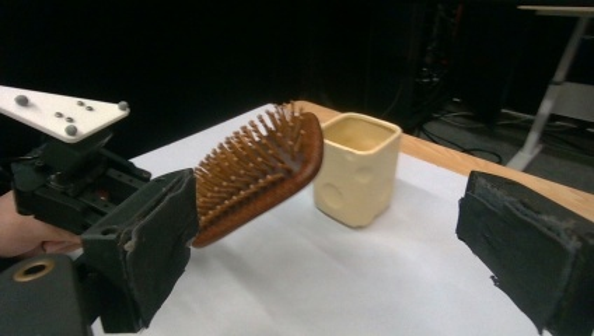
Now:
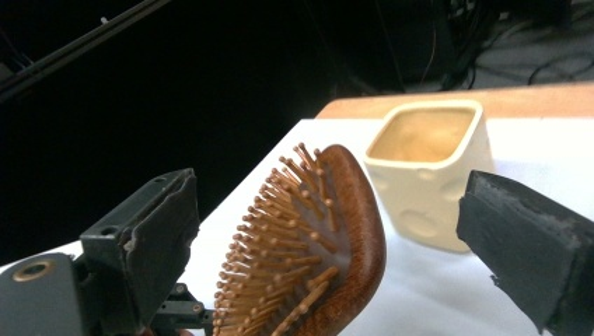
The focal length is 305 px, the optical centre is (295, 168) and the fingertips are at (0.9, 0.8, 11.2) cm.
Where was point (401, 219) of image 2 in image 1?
[321, 189]
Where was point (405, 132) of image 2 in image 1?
[347, 133]
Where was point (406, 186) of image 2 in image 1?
[335, 163]
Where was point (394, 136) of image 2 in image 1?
[339, 133]
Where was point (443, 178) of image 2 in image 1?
[360, 163]
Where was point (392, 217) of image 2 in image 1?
[315, 187]
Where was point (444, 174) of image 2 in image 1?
[361, 160]
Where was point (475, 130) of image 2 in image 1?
[391, 142]
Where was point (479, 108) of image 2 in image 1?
[399, 130]
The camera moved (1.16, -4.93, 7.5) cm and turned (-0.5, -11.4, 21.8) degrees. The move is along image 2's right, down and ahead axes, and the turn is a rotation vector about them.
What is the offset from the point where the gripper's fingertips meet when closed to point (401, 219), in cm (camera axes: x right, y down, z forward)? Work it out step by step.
Same point in image 1: (321, 189)
Lens distortion: small
Without the rotation = (321, 189) rotated by (0.5, 11.4, -21.8) degrees = (388, 164)
Disparity in y = 164 - 219 = -55 px
Pixels from centre = 164 - 168 = -4 px
Depth = (focal length × move down - pixels from centre × move ahead) / disparity = (305 × (-4.93) - (-4) × 7.5) / (-55) = (-1503.65 - (-30)) / (-55) = -1473.65 / (-55) = 26.8 cm
Right of the camera = (x - centre x) × depth / focal length = (401 - 295) × 26.8 / 305 = 9.3 cm
Down from the camera = (y - centre y) × depth / focal length = (219 - 168) × 26.8 / 305 = 4.5 cm
Offset = (right, down, depth) - fingertips = (9.3, 4.5, 26.8) - (0.9, 0.8, 11.2) = (8.4, 3.7, 15.6) cm
Is that point where the fingertips would close? no
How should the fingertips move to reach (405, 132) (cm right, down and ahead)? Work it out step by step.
Same point in image 1: (347, 133)
Lens distortion: small
Without the rotation = (347, 133) rotated by (0.5, 11.4, -21.8) degrees = (392, 99)
Disparity in y = 99 - 132 = -33 px
Pixels from centre = 99 - 168 = -69 px
Depth = (focal length × move down - pixels from centre × move ahead) / disparity = (305 × (-4.93) - (-69) × 7.5) / (-33) = (-1503.65 - (-517.5)) / (-33) = -986.15 / (-33) = 29.9 cm
Right of the camera = (x - centre x) × depth / focal length = (405 - 295) × 29.9 / 305 = 10.8 cm
Down from the camera = (y - centre y) × depth / focal length = (132 - 168) × 29.9 / 305 = -3.5 cm
Offset = (right, down, depth) - fingertips = (10.8, -3.5, 29.9) - (0.9, 0.8, 11.2) = (9.9, -4.3, 18.7) cm
Is that point where the fingertips would close? no
